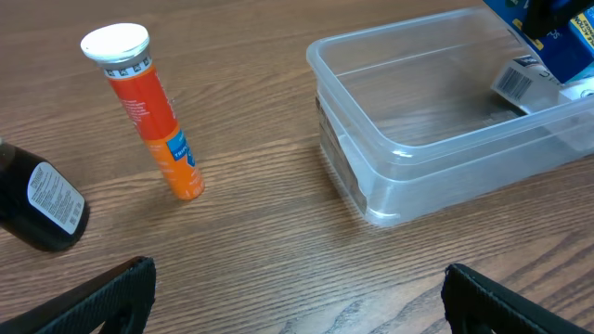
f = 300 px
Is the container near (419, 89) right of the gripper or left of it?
Right.
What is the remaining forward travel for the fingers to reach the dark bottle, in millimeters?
99 mm.
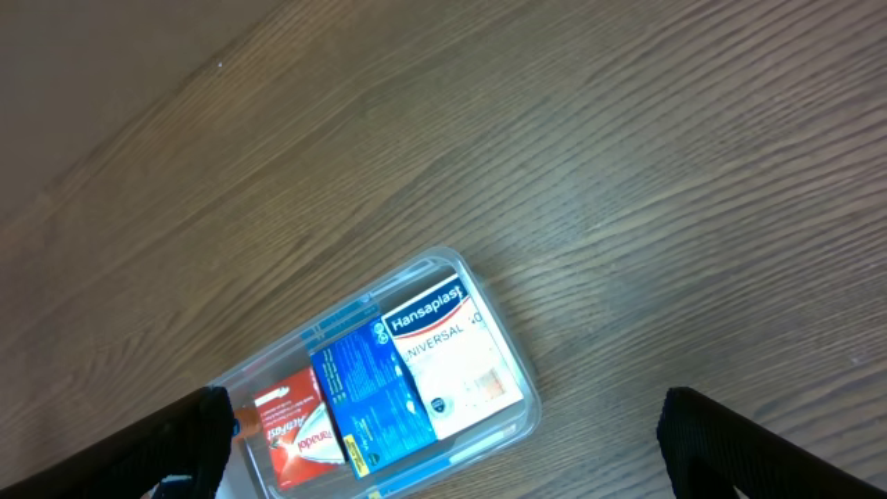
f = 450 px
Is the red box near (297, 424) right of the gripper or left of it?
Left.
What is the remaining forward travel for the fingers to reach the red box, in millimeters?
221 mm.
